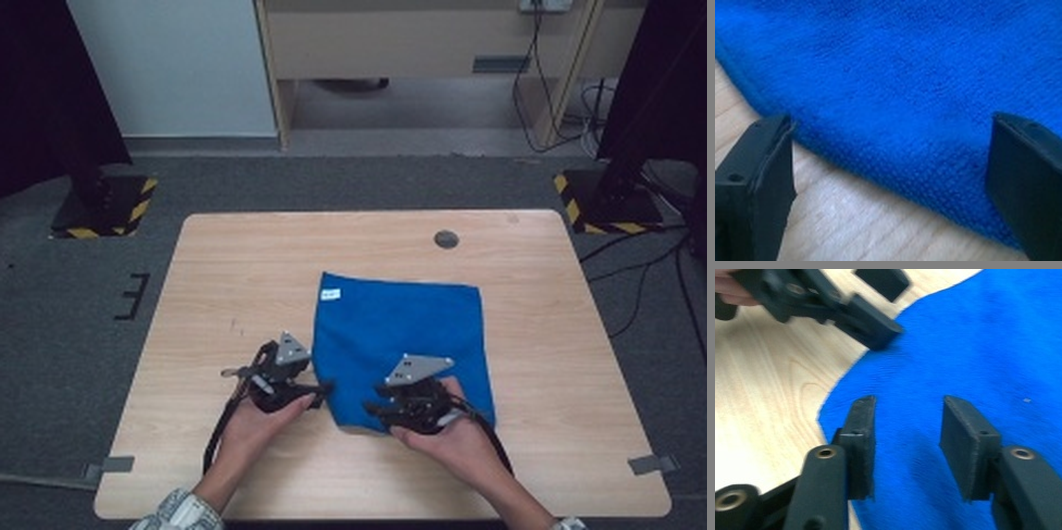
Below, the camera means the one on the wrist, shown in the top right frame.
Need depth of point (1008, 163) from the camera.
Estimated at 8.9 cm.

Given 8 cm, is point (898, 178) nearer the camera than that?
Nope.

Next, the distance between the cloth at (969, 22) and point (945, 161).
roughly 6.7 cm

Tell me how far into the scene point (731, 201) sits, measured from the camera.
Approximately 6.7 cm.

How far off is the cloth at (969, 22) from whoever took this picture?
I'd estimate 14.4 cm.

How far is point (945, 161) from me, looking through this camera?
Around 10.0 cm.

